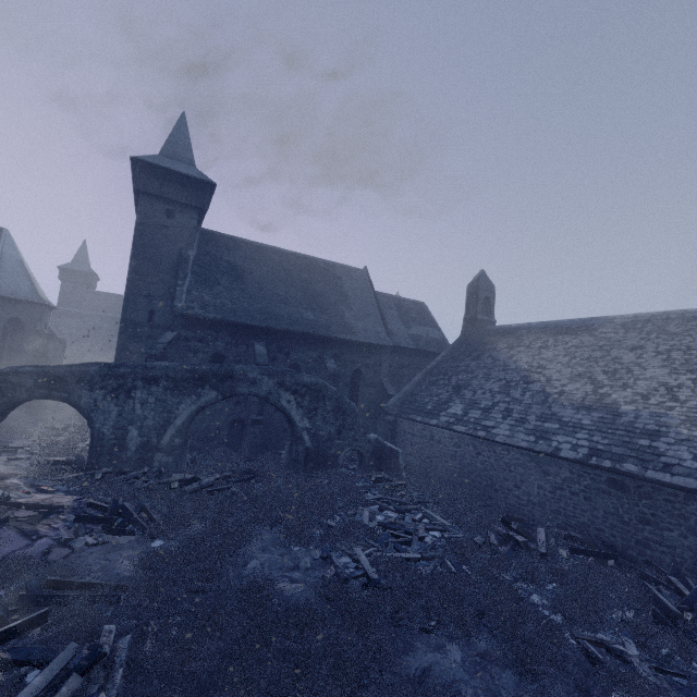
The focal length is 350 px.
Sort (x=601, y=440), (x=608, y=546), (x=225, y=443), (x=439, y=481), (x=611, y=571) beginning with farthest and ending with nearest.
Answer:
(x=225, y=443) > (x=439, y=481) > (x=601, y=440) > (x=608, y=546) > (x=611, y=571)

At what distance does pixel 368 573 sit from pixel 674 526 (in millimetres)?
8508

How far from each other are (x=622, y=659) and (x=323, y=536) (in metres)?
6.79

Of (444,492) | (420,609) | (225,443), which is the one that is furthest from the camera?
(225,443)

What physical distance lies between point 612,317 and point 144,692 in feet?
69.1

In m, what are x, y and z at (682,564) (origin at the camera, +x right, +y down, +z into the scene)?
(8.90, 5.77, 9.30)

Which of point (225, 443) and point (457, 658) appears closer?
point (457, 658)

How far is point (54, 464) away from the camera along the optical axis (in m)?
13.2

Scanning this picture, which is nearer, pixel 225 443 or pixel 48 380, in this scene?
pixel 48 380

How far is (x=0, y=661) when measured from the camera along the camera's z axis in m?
5.11

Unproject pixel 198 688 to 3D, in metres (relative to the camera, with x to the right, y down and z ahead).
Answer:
(-2.26, 5.13, 5.26)

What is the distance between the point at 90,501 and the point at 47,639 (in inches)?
201

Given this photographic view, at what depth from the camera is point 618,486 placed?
35.3 ft

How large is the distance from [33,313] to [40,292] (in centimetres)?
217

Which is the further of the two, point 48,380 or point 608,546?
point 48,380

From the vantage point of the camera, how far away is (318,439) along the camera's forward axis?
1636 cm

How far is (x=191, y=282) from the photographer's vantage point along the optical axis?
19.1m

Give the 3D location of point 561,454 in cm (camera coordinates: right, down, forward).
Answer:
(744, 371, 1218)

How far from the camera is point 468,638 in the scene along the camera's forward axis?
22.1ft

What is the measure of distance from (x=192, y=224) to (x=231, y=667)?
68.3 feet

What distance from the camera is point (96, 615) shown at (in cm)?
593

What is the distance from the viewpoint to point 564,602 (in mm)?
7676

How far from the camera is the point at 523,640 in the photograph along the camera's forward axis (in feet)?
21.5
